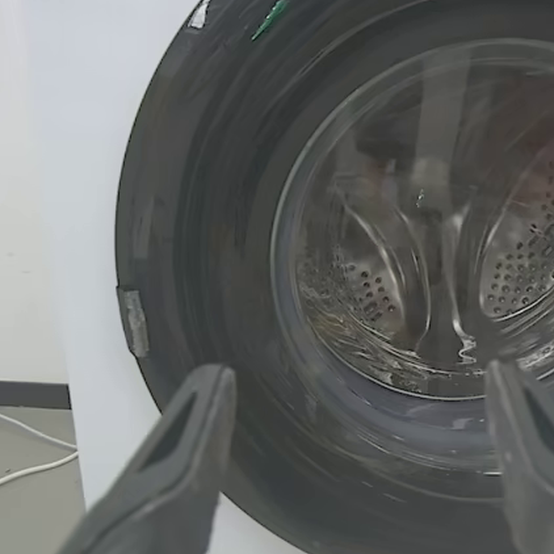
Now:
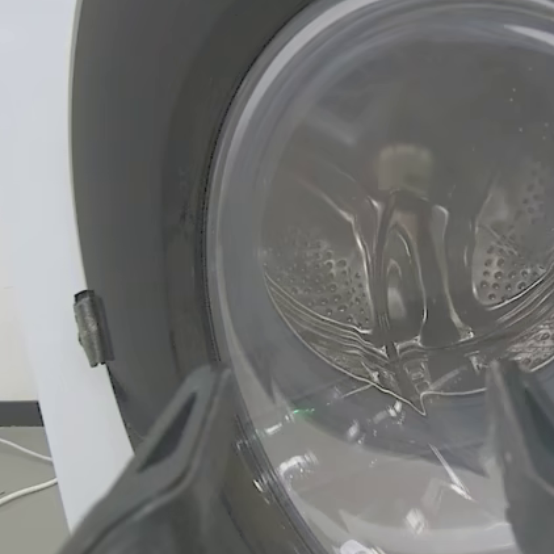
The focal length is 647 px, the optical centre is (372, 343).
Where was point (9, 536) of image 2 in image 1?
[15, 512]
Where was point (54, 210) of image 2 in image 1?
[99, 206]
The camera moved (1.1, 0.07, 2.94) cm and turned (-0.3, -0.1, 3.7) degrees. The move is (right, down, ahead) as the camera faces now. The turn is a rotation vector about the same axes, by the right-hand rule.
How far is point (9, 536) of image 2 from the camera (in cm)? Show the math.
In image 1: (15, 512)
Lens distortion: small
With the camera's turn undone = (15, 512) rotated by (0.3, 0.1, -3.7) degrees = (28, 531)
Parallax in x = 28 − 9 = 19 px
Pixels from centre = 28 − 372 = -344 px
Depth = (focal length × move right − pixels from centre × move ahead) ÷ parallax = (647 × 1.1 − (-344) × 2.94) ÷ 19 = (711.7 − (-1011.36)) ÷ 19 = 1723.06 ÷ 19 = 90.7 cm
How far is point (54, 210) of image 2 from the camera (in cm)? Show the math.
In image 1: (99, 206)
Lens distortion: small
With the camera's turn undone = (99, 206) rotated by (0.3, 0.1, -3.7) degrees = (92, 220)
Parallax in x = 92 − 54 = 38 px
Pixels from centre = 92 − 372 = -280 px
Depth = (focal length × move right − pixels from centre × move ahead) ÷ parallax = (647 × 1.1 − (-280) × 2.94) ÷ 38 = (711.7 − (-823.2)) ÷ 38 = 1534.9 ÷ 38 = 40.4 cm
